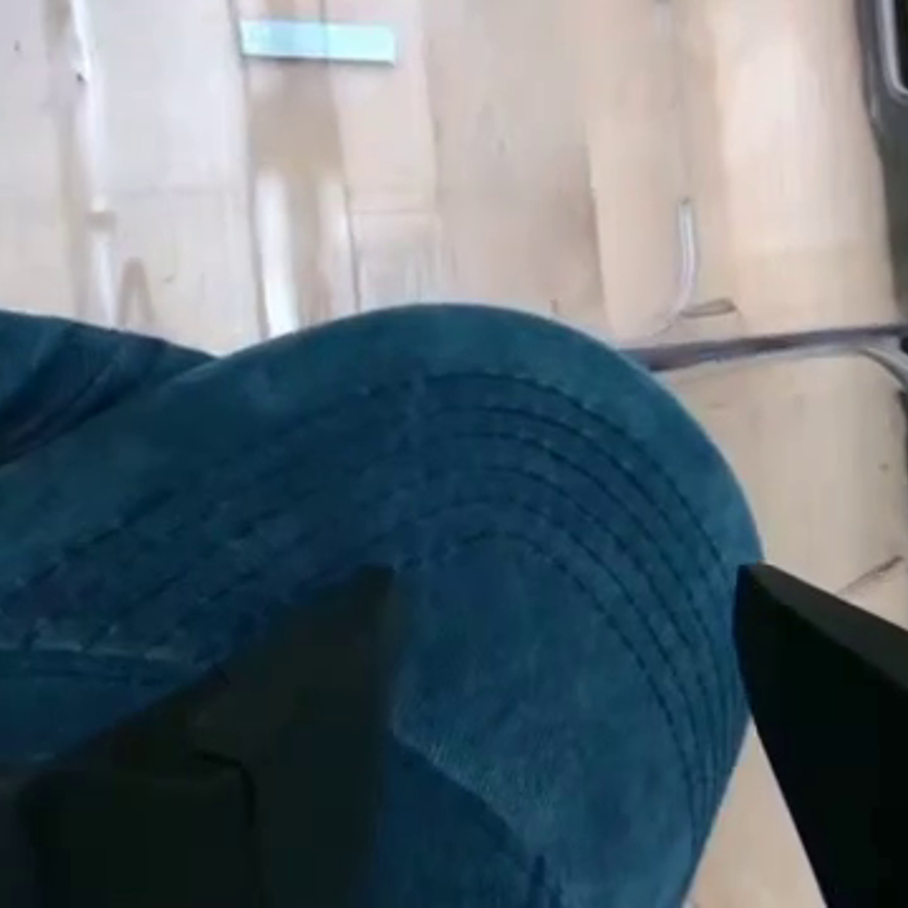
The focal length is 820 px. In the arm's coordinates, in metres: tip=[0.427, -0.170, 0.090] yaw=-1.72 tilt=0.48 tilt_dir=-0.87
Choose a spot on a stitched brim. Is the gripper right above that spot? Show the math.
Stitched brim: at (500, 480)
Going straight down, the gripper lands at: (559, 596)
Gap right in the image ≈ -0.008 m
Gap up in the image ≈ 0.015 m
Image right, in the arm's axes = (cos(yaw), sin(yaw)) = (cos(-1.72), sin(-1.72)) = (-0.149, -0.989)
Image up, in the arm's axes = (-sin(yaw), cos(yaw)) = (0.989, -0.149)
Move = gap right · image right + gap up · image up = -0.008 · (-0.149, -0.989) + 0.015 · (0.989, -0.149) = (0.016, 0.006) m
Target = tip + move = (0.427, -0.170) + (0.016, 0.006) = (0.443, -0.164) m
Distance to move = √(0.016² + 0.006²) = 0.017 m
Lined up (within 0.02 m)? 0.017 < 0.02, so yes
